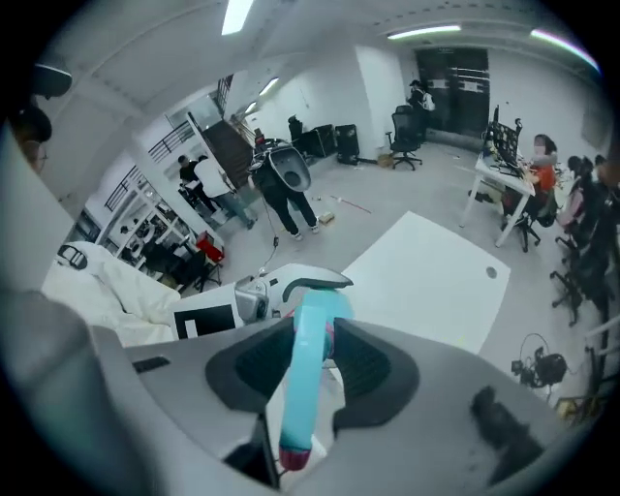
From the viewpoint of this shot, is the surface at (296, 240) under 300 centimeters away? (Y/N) Y.
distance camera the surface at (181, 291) About 204 centimeters.
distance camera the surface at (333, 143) About 329 centimeters.
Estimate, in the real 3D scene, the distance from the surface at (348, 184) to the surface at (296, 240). About 158 centimeters.
